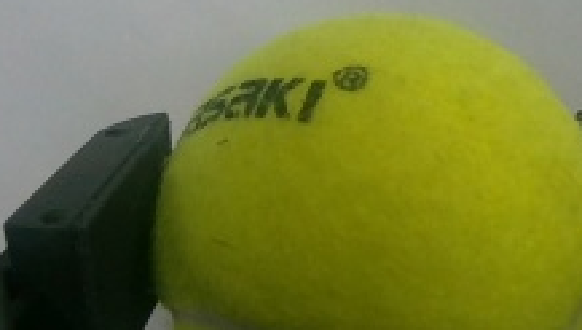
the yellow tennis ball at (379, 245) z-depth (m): 0.054
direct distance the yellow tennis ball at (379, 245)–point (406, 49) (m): 0.022
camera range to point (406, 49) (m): 0.063
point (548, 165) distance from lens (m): 0.059
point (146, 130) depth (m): 0.094
